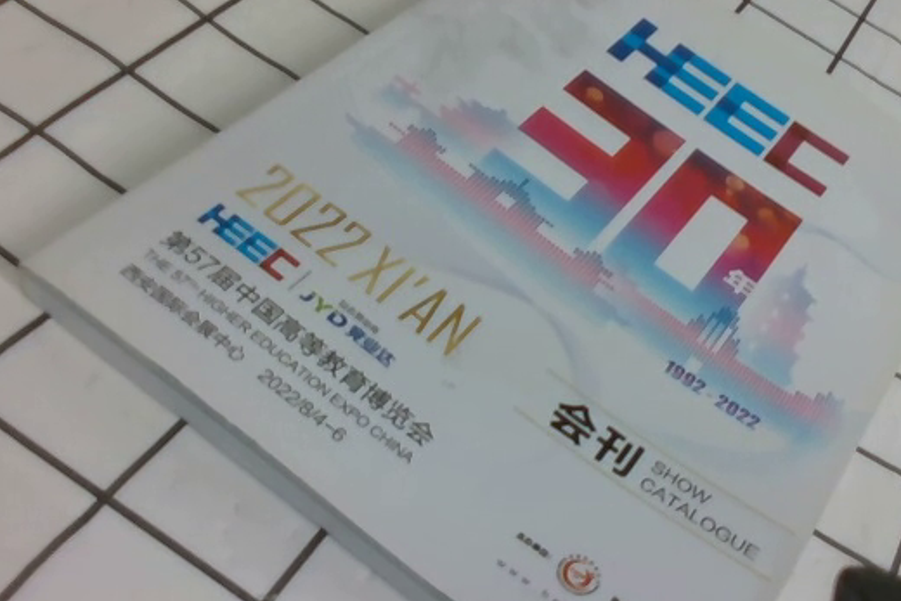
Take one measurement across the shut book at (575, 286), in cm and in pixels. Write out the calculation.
Physical size ≈ 21.0 cm
Endpoints: (309, 77), (833, 490)
Apparent size = √((833 - 309)² + (490 - 77)²) = 667 px
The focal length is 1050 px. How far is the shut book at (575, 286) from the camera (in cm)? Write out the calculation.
Depth = focal length × physical size / apparent size = 1050 × 21.0 / 667 = 33.1 cm
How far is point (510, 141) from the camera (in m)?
0.358
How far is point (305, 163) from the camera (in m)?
0.324
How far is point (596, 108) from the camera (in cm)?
38.1
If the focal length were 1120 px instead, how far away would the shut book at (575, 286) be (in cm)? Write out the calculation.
Depth = focal length × physical size / apparent size = 1120 × 21.0 / 667 = 35.3 cm
